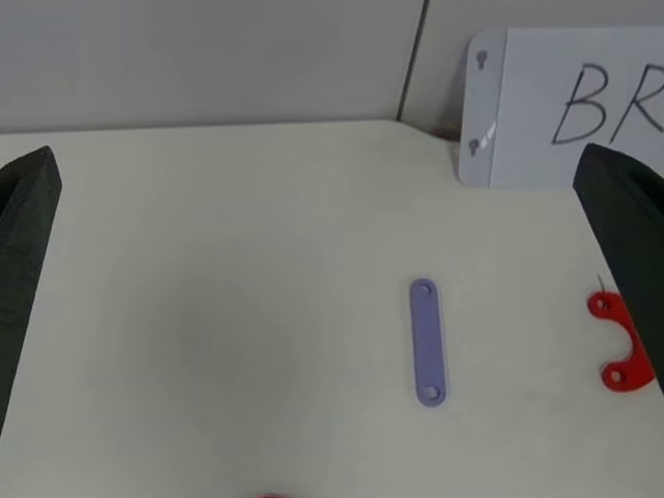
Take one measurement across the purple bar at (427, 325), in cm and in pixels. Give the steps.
Real span ≈ 8.8 cm
Opposite edges: (424, 277), (432, 406)
Apparent span = sqrt((432 - 424)^2 + (406 - 277)^2) = 129 px
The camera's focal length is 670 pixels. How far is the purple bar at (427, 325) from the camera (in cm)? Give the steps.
Distance from the camera = focal length * real span / apparent span = 670 * 8.8 / 129 = 45.7 cm
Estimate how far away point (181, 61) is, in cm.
49.7
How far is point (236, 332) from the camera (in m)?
0.465
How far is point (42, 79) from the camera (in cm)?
50.8
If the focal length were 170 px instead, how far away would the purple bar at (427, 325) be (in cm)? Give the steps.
Distance from the camera = focal length * real span / apparent span = 170 * 8.8 / 129 = 11.6 cm
